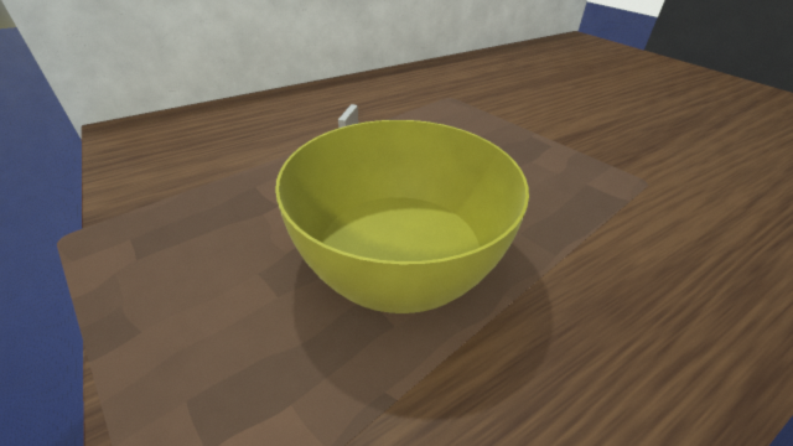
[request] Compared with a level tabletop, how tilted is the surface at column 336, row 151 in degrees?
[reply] Roughly 82°.
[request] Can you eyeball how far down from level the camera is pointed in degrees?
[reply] Roughly 40°.
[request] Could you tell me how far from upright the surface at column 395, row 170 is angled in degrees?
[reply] Roughly 20°.
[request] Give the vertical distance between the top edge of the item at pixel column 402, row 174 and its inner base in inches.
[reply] Roughly 4 in.
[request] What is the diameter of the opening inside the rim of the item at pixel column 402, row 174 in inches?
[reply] Roughly 9 in.
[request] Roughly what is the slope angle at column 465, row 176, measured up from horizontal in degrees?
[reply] Roughly 73°.
